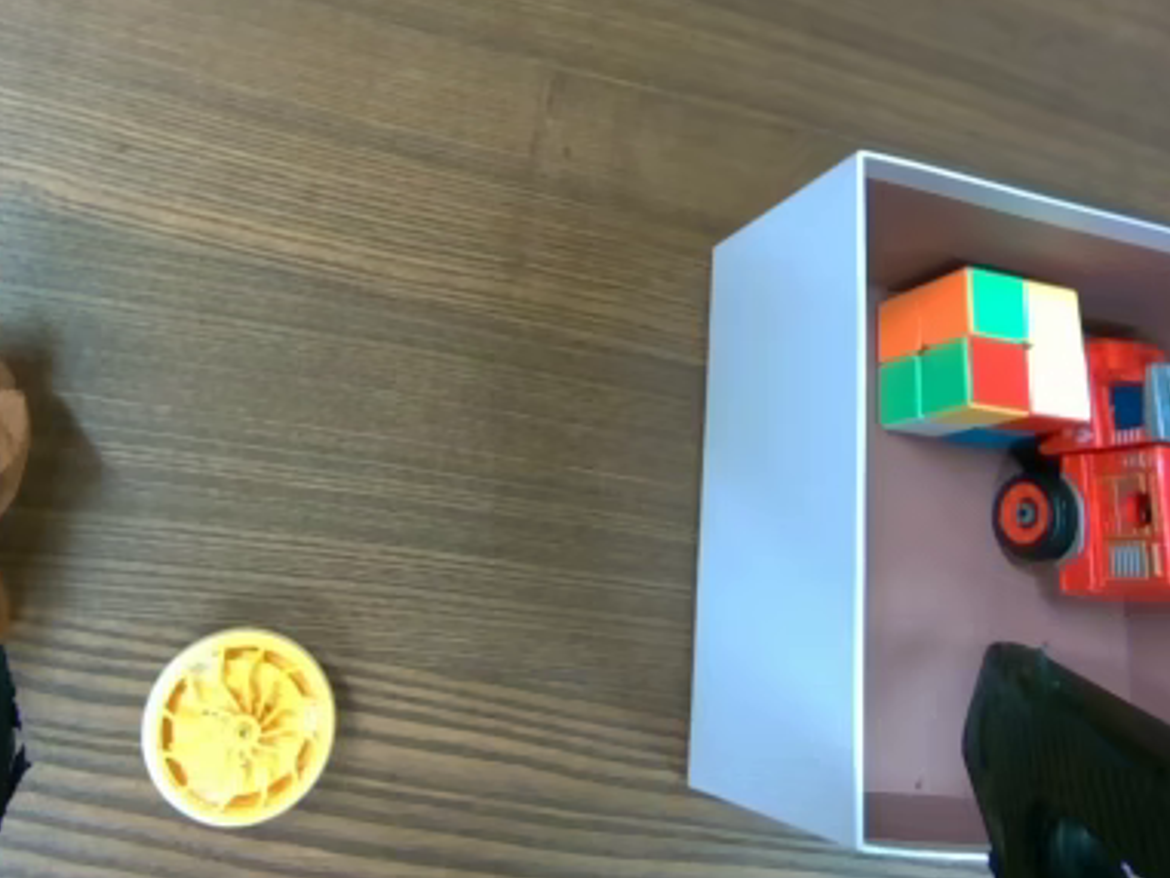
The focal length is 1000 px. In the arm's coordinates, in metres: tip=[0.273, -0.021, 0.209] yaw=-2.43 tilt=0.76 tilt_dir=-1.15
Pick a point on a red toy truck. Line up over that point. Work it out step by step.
Red toy truck: pixel (1131, 505)
Going straight down, the gripper lands at: (296, 636)
Gap right in the image ≈ 0.271 m
Gap up in the image ≈ 0.043 m
Image right, in the arm's axes = (cos(yaw), sin(yaw)) = (cos(-2.43), sin(-2.43)) = (-0.757, -0.653)
Image up, in the arm's axes = (-sin(yaw), cos(yaw)) = (0.653, -0.757)
Move = gap right * image right + gap up * image up = 0.271 * (-0.757, -0.653) + 0.043 * (0.653, -0.757) = (-0.177, -0.210) m
Goal = tip + move = (0.273, -0.021) + (-0.177, -0.210) = (0.096, -0.231) m
Length of the move = sqrt((-0.177)^2 + (-0.210)^2) = 0.275 m
Lined up before moving (within 0.02 m)? 0.275 >= 0.02, so no
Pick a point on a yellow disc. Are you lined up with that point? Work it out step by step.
Yellow disc: pixel (237, 722)
Going straight down, the gripper lands at: (296, 636)
Gap right in the image ≈ -0.017 m
Gap up in the image ≈ -0.023 m
Image right, in the arm's axes = (cos(yaw), sin(yaw)) = (cos(-2.43), sin(-2.43)) = (-0.757, -0.653)
Image up, in the arm's axes = (-sin(yaw), cos(yaw)) = (0.653, -0.757)
Move = gap right * image right + gap up * image up = -0.017 * (-0.757, -0.653) + (-0.023) * (0.653, -0.757) = (-0.002, 0.029) m
Goal = tip + move = (0.273, -0.021) + (-0.002, 0.029) = (0.271, 0.008) m
Length of the move = sqrt((-0.002)^2 + 0.029^2) = 0.029 m
Lined up (within 0.02 m)? 0.029 >= 0.02, so no
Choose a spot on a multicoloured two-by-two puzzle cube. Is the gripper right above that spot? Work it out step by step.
Multicoloured two-by-two puzzle cube: pixel (981, 357)
Going straight down, the gripper lands at: (296, 636)
Gap right in the image ≈ 0.217 m
Gap up in the image ≈ 0.091 m
Image right, in the arm's axes = (cos(yaw), sin(yaw)) = (cos(-2.43), sin(-2.43)) = (-0.757, -0.653)
Image up, in the arm's axes = (-sin(yaw), cos(yaw)) = (0.653, -0.757)
Move = gap right * image right + gap up * image up = 0.217 * (-0.757, -0.653) + 0.091 * (0.653, -0.757) = (-0.105, -0.211) m
Goal = tip + move = (0.273, -0.021) + (-0.105, -0.211) = (0.168, -0.232) m
Length of the move = sqrt((-0.105)^2 + (-0.211)^2) = 0.236 m
Lined up (within 0.02 m)? 0.236 >= 0.02, so no
